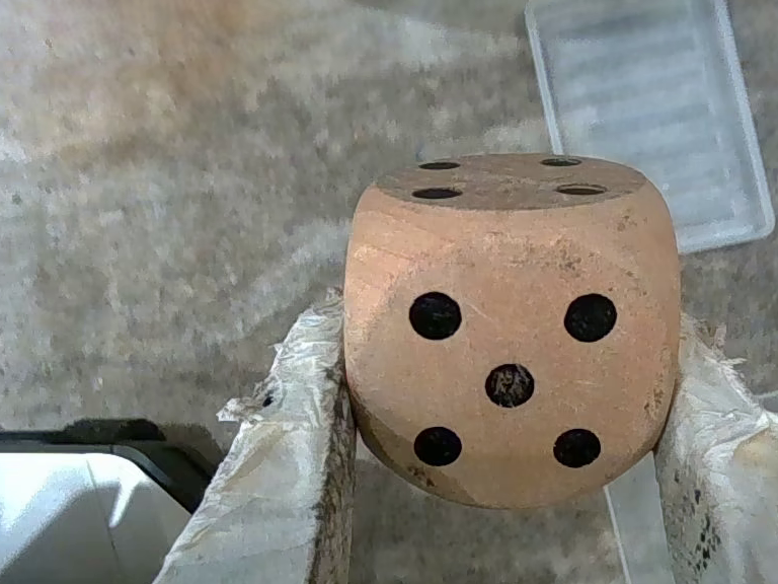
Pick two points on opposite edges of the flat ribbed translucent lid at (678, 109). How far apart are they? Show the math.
Physical size ≈ 18.9 cm
Edge pixels: (550, 139), (747, 94)
Size in the image = sqrt((747 - 550)^2 + (139 - 94)^2) = 202 px
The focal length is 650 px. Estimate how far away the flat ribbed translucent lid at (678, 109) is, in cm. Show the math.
Distance = focal length * physical size / size in the image = 650 * 18.9 / 202 = 60.8 cm
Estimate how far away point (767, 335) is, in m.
0.61
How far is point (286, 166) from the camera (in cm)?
64.6
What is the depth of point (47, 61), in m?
0.67
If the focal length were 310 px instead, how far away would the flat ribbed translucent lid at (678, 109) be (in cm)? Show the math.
Distance = focal length * physical size / size in the image = 310 * 18.9 / 202 = 29.0 cm
